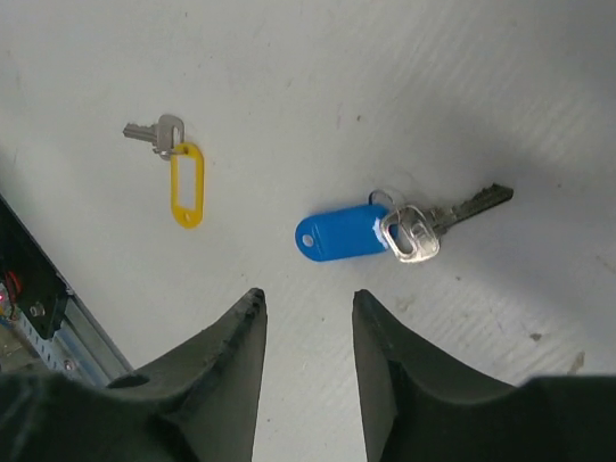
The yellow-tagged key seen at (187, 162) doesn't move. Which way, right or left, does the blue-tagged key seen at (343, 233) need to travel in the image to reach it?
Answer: Left
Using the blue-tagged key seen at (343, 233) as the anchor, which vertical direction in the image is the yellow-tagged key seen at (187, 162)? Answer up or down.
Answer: Up
